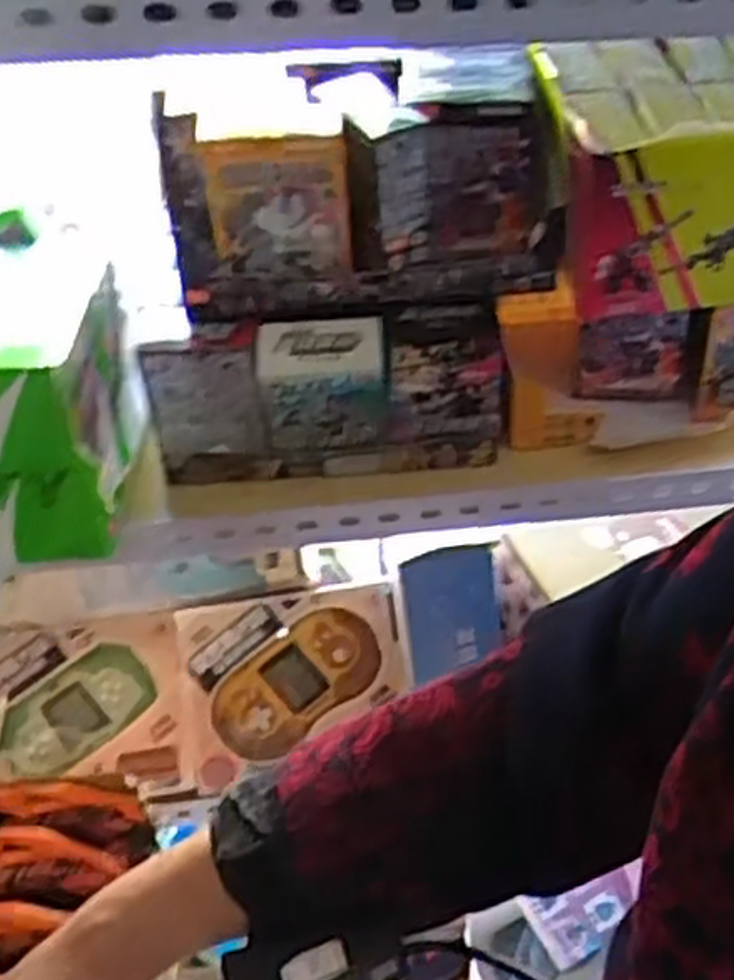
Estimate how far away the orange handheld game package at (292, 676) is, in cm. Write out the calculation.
Endpoints: (185, 706), (409, 671)
Physical size: about 17.9 cm
Size in pixels = sqrt((409 - 185)^2 + (706 - 671)^2) = 227 px
Focal length: about 1090 px
Depth = focal length * physical size / size in pixels = 1090 * 17.9 / 227 = 86.0 cm
